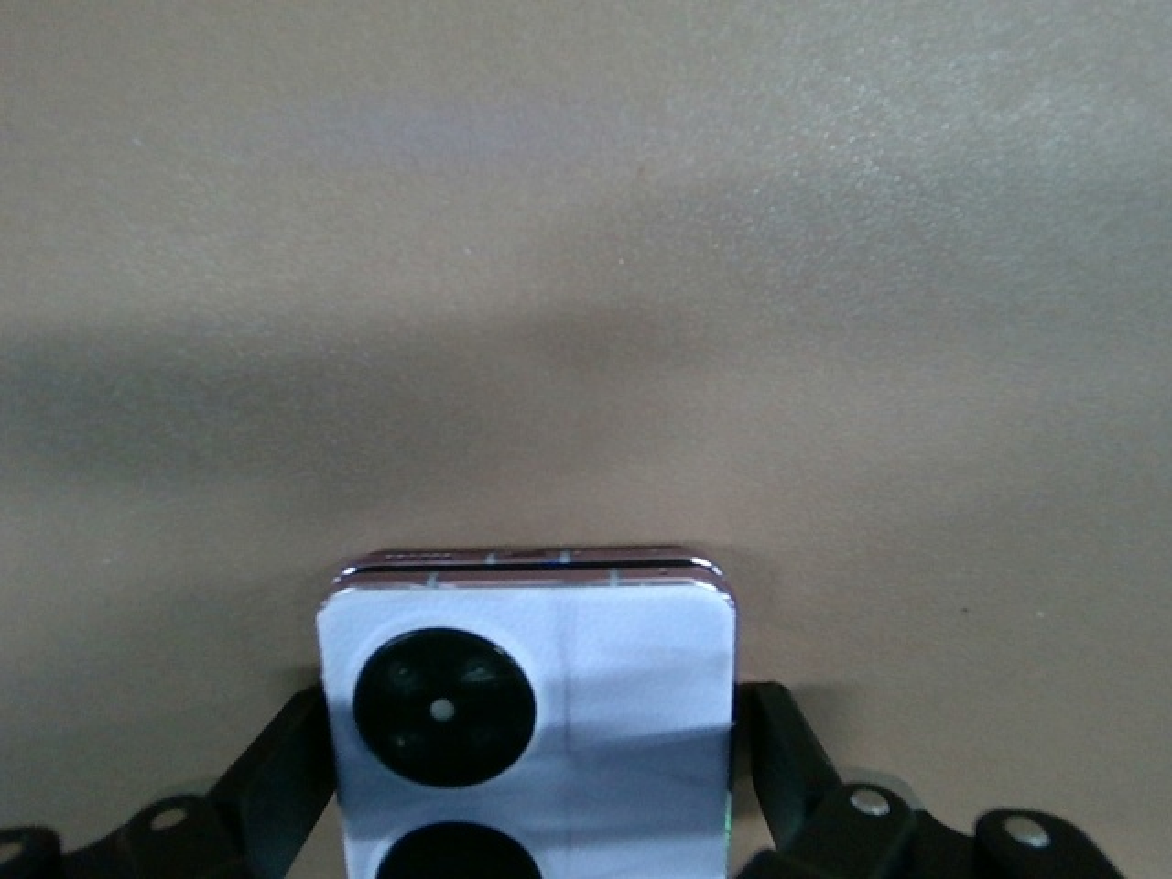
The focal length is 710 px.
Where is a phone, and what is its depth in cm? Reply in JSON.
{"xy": [531, 700], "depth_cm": 12.0}
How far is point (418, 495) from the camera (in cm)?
13.1
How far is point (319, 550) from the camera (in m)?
0.134
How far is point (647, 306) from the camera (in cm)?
12.3
